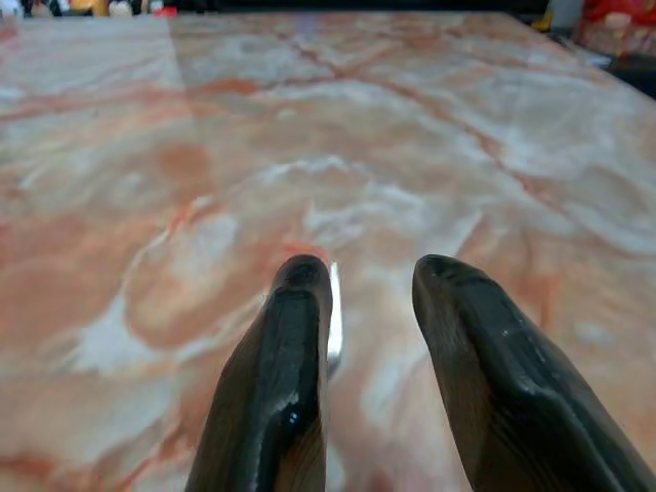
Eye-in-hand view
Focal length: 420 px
Query: Which is closer: the spot at 376,429, the spot at 460,192? Format: JSON
Result: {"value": "spot at 376,429"}
Query: How distant is the spot at 607,357 from the spot at 330,72, in centimeters? Format: JSON
Result: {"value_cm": 36.5}
Query: Estimate the true distance between the spot at 460,192 and the spot at 376,429. (Unit: centimeters) Format: JSON
Result: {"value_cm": 16.4}
Query: Which has the larger depth value, the spot at 127,297 or the spot at 111,215? Format: JSON
Result: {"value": "spot at 111,215"}
